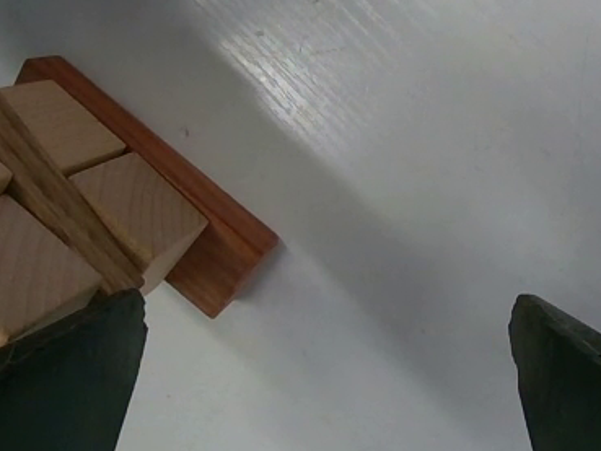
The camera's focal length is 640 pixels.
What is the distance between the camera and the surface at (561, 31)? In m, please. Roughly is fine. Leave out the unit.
0.15
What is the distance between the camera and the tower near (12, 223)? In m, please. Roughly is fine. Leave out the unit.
0.14
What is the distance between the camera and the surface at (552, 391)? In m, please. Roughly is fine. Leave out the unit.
0.11
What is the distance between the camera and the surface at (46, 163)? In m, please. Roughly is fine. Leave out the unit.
0.16
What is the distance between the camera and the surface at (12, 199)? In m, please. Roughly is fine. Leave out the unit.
0.15
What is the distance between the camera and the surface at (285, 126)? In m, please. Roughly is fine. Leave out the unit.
0.18
